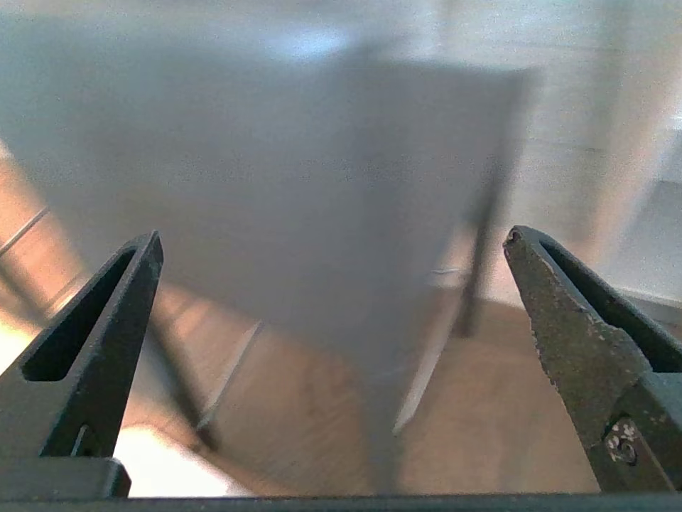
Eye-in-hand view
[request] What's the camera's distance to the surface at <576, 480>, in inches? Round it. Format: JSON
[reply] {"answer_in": 29}
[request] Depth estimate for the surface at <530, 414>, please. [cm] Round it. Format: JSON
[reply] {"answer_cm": 82}
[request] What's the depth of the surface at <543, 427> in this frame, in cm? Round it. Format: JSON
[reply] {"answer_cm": 80}
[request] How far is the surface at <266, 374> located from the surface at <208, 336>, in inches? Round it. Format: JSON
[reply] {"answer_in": 7}
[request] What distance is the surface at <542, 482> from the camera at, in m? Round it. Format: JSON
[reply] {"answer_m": 0.74}
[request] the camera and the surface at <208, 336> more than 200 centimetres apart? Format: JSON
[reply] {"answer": false}
